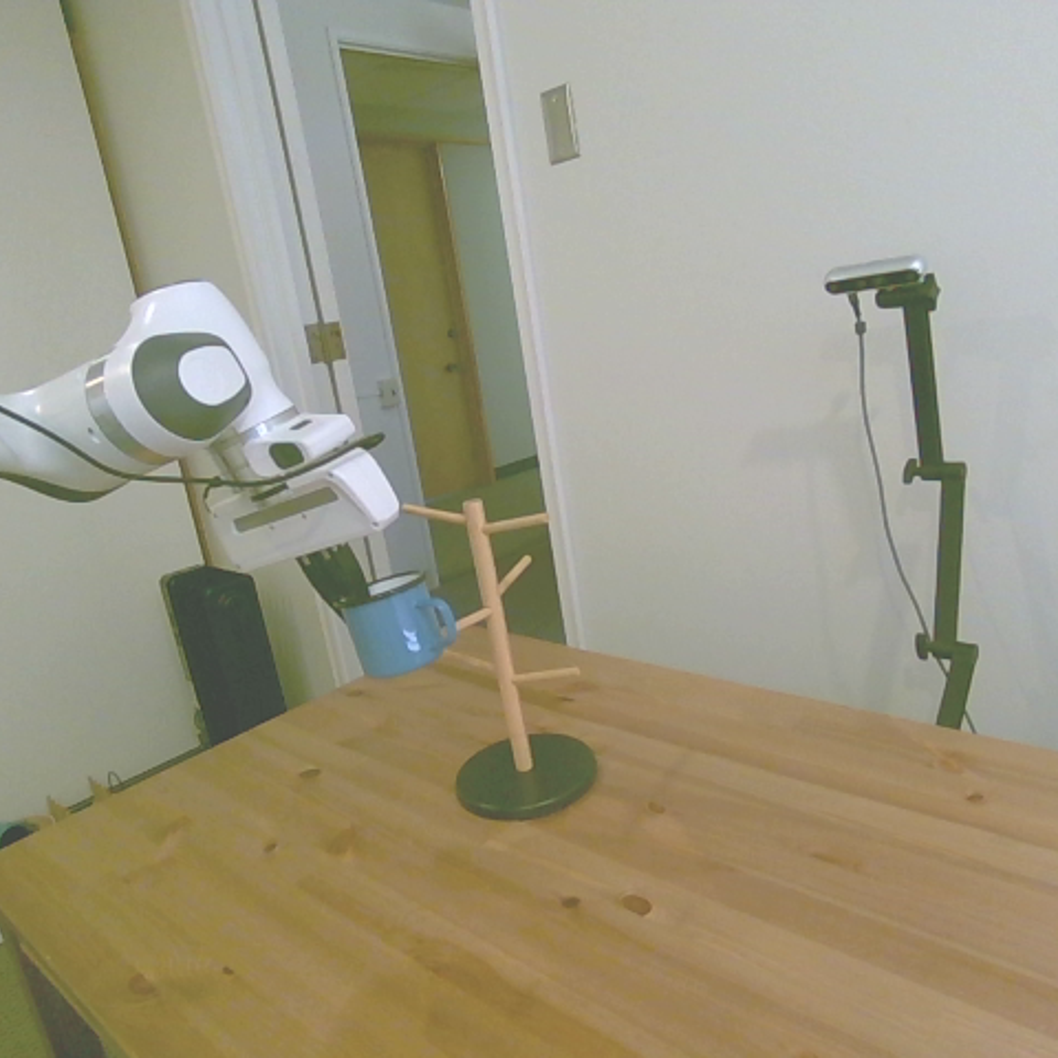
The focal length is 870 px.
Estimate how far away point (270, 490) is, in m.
0.77
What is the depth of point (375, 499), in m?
0.75
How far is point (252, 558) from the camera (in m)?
0.83
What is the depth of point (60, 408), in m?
0.66
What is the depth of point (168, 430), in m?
0.65
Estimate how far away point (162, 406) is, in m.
0.64
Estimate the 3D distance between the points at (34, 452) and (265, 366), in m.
0.19
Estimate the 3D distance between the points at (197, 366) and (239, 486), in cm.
12.6
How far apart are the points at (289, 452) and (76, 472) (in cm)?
15.8
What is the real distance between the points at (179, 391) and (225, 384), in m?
0.05
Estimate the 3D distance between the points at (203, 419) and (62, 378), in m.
0.12
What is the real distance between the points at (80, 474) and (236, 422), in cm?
12.3
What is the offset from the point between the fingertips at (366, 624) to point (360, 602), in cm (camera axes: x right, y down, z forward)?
-0.2, -2.3, -1.7
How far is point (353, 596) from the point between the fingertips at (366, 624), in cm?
3.9
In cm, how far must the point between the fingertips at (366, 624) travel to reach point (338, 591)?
4.7
